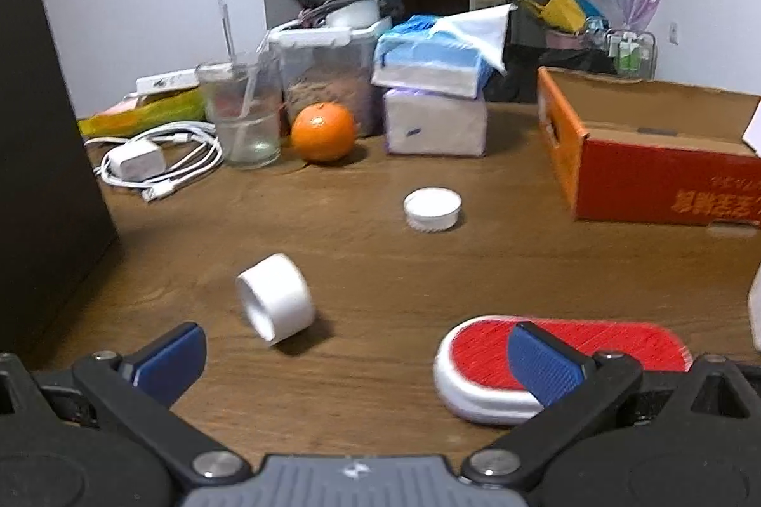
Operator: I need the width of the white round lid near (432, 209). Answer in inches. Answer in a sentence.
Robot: It's about 1.7 inches across.
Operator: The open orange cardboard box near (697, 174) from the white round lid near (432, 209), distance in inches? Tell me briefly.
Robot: Around 8.5 inches, point to point.
